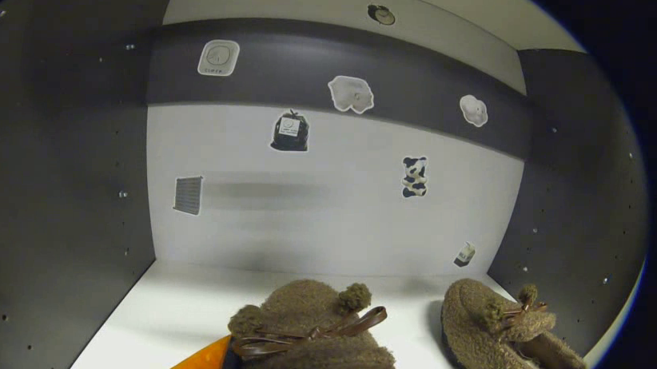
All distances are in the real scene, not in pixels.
The spot at (371, 97) from the spot at (132, 189), distance? -> about 26.9 centimeters
Could you check which is nearer to the camera, the spot at (132, 189) or the spot at (310, 341)? -> the spot at (310, 341)
The spot at (310, 341) and the spot at (388, 138): distance? -> about 23.6 centimeters
